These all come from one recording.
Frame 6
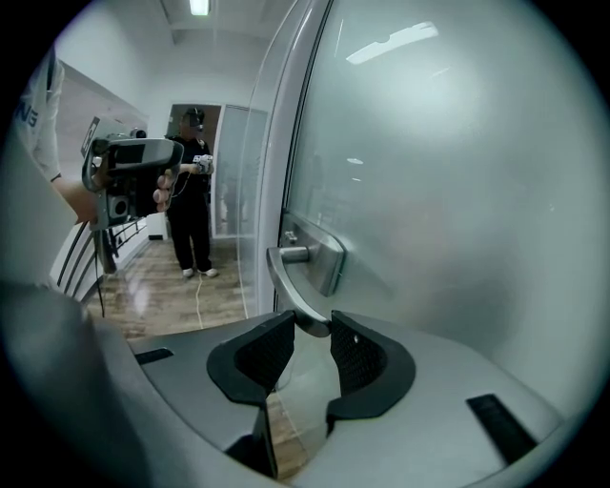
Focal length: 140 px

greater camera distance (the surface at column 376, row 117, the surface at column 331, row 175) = The surface at column 331, row 175
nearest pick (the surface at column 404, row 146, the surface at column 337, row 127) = The surface at column 404, row 146
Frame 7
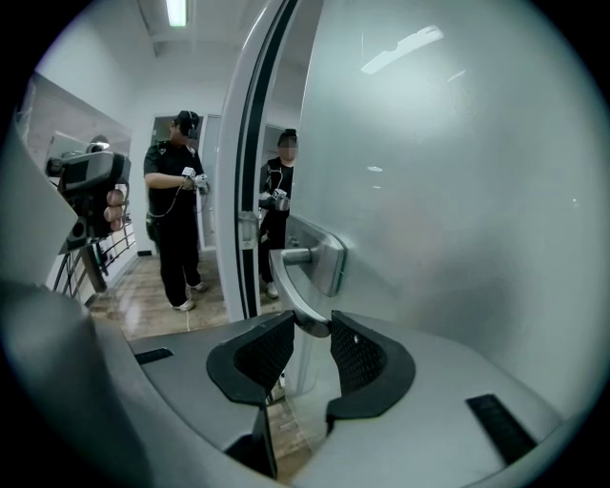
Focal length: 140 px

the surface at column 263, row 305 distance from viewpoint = 1.271 m
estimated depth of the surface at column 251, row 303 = 0.318 m
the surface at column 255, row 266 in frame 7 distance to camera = 0.299 m
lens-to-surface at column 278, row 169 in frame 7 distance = 1.126 m
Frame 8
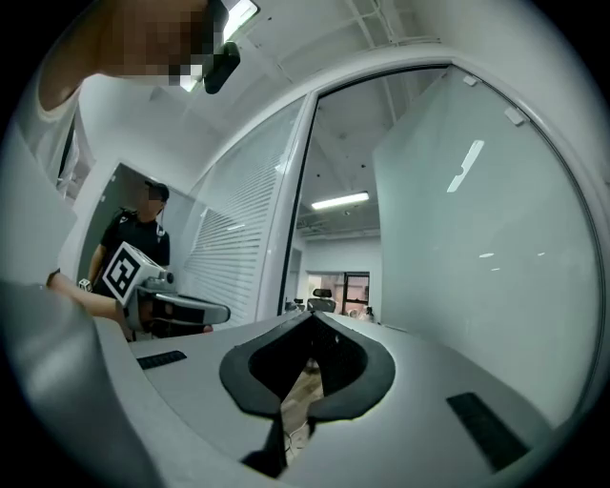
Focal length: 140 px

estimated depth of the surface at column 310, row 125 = 0.549 m
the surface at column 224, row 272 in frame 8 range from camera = 0.480 m
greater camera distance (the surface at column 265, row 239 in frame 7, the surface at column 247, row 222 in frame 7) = The surface at column 265, row 239 in frame 7
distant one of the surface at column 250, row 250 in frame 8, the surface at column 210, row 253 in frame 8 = The surface at column 210, row 253 in frame 8
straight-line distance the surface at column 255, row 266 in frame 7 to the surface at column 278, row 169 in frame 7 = 1.072 m
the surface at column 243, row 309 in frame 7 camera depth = 0.304 m
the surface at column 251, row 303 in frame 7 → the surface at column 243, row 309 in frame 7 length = 0.023 m
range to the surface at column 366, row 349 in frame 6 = 0.062 m
